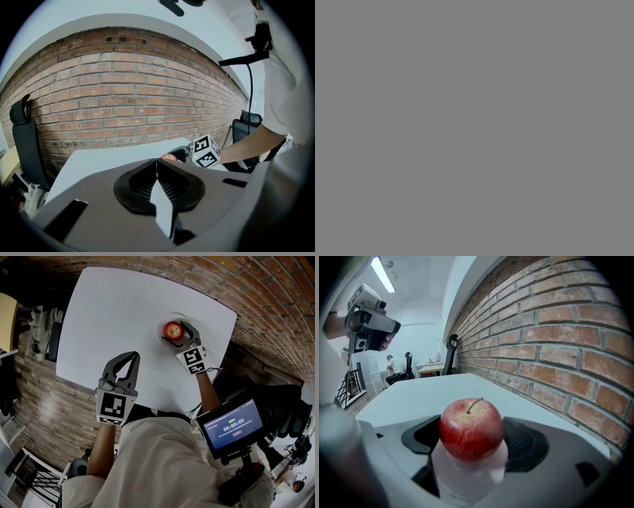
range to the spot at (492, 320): 0.321 m
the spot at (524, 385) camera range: 0.237 m
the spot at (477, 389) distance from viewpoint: 0.329 m
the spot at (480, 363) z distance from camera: 0.495 m
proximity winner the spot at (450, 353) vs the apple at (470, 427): the apple at (470, 427)
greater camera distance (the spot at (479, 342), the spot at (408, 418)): the spot at (479, 342)
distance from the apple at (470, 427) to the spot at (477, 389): 0.274 m
